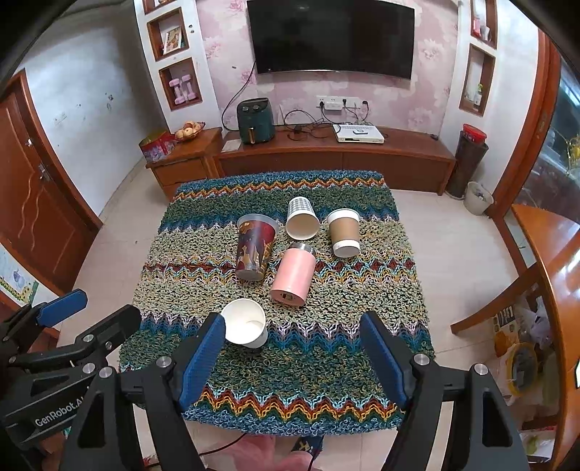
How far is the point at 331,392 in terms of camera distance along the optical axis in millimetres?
316

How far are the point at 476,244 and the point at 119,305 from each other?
8.280ft

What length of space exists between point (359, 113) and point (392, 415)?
1777 millimetres

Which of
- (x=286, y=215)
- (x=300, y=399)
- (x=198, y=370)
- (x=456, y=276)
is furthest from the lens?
(x=456, y=276)

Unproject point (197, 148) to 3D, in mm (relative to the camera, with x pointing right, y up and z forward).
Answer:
(-618, 693, 1221)

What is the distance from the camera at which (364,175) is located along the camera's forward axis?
24.12 inches

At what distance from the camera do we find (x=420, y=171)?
4.431 feet

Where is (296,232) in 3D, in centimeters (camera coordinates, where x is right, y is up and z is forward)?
(0.6, 4.9, 47.8)

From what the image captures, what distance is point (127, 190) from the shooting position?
1925mm

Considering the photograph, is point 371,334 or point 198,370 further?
point 371,334

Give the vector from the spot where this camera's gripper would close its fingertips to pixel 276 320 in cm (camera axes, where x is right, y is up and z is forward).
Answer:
(-3.3, -8.1, 26.8)

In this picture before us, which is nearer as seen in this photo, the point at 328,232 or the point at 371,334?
the point at 371,334

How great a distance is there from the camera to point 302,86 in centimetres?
125.0

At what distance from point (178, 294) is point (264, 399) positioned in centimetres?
28.5

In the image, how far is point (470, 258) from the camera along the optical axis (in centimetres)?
115.5

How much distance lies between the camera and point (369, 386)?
314 mm

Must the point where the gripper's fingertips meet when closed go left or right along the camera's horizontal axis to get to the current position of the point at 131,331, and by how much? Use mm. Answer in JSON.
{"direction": "left", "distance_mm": 105}

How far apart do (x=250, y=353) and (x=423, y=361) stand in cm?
34.5

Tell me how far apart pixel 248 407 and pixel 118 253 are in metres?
1.76

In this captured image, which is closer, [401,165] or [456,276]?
[456,276]

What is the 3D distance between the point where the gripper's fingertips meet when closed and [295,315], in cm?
27.9

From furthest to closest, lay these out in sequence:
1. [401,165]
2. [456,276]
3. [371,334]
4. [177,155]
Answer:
[401,165] → [177,155] → [456,276] → [371,334]

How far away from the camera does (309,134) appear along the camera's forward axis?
1387 mm

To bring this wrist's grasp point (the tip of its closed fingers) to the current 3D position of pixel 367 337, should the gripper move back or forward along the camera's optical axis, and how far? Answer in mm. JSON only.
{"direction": "back", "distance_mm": 27}

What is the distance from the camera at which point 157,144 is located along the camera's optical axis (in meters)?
1.12

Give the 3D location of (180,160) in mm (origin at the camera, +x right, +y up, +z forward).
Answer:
(-735, 621, 1223)

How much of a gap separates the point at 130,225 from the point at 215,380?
185.6cm
